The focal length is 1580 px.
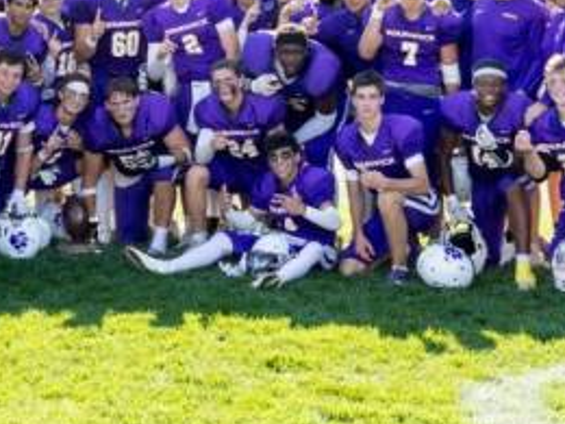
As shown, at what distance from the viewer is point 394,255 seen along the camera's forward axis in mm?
8797

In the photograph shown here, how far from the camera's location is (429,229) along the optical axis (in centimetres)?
917

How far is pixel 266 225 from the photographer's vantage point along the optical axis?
9.14 metres

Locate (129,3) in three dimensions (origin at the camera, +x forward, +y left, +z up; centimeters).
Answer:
(994, 97, 132)

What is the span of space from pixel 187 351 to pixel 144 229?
2.74 meters

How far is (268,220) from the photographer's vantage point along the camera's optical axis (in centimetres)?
912

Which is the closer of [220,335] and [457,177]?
[220,335]

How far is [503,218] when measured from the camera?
9.22 metres

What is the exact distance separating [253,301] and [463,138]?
5.59ft

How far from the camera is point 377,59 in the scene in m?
9.46

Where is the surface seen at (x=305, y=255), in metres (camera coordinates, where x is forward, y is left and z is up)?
(8.79, -0.12, -0.24)

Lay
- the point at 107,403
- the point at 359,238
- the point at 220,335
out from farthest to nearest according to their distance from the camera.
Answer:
the point at 359,238, the point at 220,335, the point at 107,403

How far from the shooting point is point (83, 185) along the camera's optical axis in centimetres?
967

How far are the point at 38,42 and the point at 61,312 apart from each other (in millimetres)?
2271

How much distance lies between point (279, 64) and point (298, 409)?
3.53 metres

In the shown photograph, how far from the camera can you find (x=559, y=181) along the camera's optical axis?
9388mm

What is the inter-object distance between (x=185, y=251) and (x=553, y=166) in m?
2.17

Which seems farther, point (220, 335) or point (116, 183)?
point (116, 183)

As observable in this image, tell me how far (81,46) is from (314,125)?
61.3 inches

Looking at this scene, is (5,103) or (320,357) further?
(5,103)

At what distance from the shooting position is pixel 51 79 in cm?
966

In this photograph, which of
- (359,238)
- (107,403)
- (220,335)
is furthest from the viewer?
(359,238)

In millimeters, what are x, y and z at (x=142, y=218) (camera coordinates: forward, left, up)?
(9795, 869, -41)
